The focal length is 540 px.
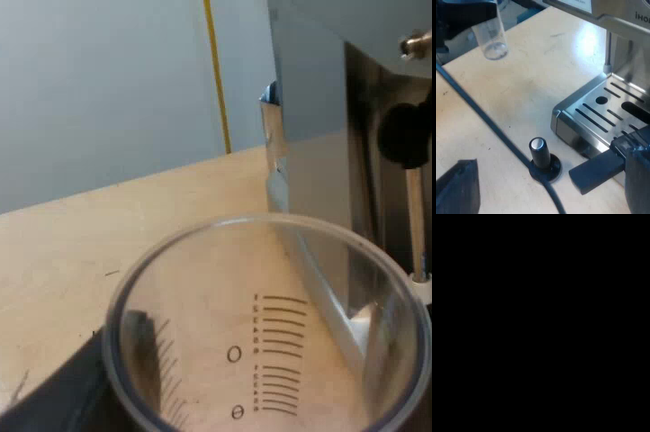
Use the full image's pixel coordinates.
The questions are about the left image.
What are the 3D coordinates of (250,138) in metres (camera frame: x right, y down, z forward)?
(0.071, -0.158, 1.120)

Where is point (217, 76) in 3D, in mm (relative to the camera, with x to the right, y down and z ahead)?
(3, -257, 1020)

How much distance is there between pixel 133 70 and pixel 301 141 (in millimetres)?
703

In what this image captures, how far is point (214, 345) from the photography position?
120 millimetres

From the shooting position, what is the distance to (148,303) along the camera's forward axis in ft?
0.344

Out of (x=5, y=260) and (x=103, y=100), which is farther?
(x=103, y=100)

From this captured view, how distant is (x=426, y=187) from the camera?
0.908 ft

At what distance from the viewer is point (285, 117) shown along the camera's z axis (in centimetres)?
36.0

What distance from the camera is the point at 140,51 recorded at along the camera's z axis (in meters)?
0.968

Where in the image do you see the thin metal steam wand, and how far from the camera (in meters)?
(415,225), 0.266 meters

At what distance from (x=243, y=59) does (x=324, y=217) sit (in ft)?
2.452

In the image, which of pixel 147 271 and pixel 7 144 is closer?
pixel 147 271

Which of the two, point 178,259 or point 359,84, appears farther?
point 359,84

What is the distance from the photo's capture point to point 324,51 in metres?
0.267

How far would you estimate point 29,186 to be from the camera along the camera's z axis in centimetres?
104.6

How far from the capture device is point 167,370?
113 millimetres

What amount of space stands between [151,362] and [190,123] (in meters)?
0.975

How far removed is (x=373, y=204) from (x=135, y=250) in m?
0.266

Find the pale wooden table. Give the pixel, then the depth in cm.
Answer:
(86, 243), 51.4 cm
